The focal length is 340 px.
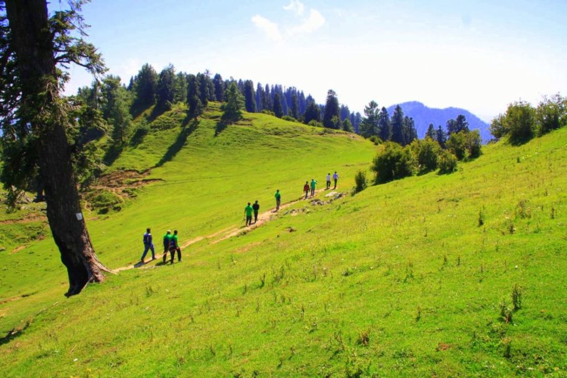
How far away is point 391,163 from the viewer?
37750mm

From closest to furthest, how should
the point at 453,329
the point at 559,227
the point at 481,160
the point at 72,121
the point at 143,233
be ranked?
the point at 453,329, the point at 559,227, the point at 72,121, the point at 481,160, the point at 143,233

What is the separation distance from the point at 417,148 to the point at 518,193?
22493mm

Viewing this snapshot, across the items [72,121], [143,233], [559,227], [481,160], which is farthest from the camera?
[143,233]

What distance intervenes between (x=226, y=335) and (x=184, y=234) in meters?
25.9

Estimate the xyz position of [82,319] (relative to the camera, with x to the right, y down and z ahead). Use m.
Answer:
(-8.77, 5.68, 14.77)

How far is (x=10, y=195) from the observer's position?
18.7 metres

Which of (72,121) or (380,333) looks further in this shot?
(72,121)

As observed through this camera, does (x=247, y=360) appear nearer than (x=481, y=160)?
Yes

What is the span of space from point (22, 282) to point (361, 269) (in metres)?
31.6

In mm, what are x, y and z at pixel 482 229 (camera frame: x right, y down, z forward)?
(7830, 1611, 13297)

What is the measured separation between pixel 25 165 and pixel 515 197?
25188mm

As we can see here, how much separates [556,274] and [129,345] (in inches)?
505

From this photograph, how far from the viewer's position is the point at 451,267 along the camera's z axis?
10.8 metres

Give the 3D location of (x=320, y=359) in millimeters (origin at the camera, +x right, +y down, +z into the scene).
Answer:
(889, 4074, 8109)

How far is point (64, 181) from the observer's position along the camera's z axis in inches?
720

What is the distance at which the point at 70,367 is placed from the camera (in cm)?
1060

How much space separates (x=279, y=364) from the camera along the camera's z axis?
8312 millimetres

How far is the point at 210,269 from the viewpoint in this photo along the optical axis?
755 inches

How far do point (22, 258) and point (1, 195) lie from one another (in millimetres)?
14870

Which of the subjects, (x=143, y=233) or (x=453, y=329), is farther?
(x=143, y=233)

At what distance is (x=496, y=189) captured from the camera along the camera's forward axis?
19109mm

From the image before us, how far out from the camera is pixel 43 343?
12898 millimetres
